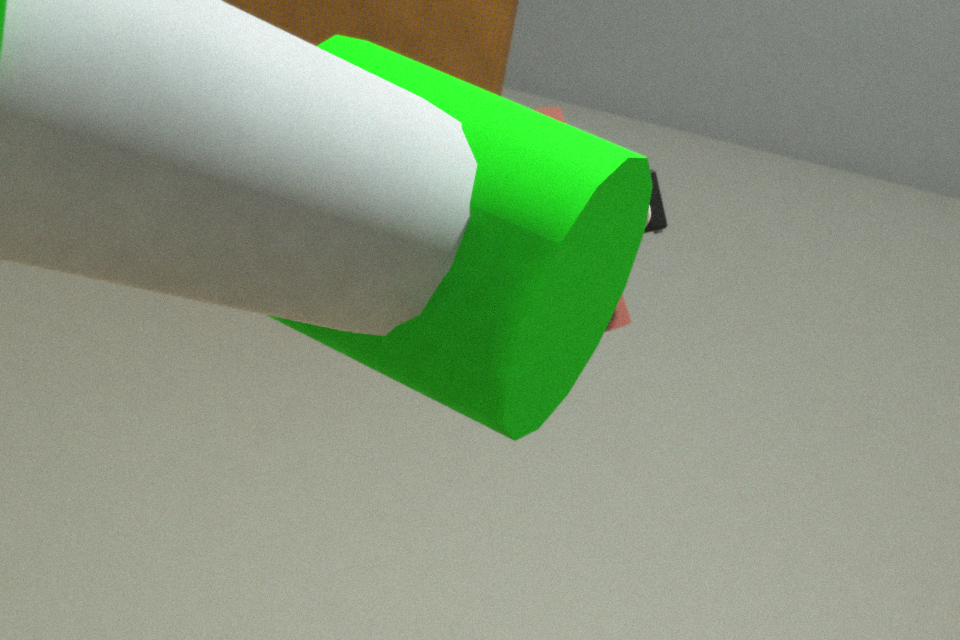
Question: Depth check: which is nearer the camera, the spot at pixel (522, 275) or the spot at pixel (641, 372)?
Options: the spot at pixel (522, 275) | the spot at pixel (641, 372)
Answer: the spot at pixel (522, 275)

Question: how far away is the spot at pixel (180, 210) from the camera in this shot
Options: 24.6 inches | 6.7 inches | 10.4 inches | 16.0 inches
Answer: 10.4 inches

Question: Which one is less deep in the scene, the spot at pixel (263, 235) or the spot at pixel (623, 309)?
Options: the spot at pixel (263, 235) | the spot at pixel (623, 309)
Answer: the spot at pixel (263, 235)

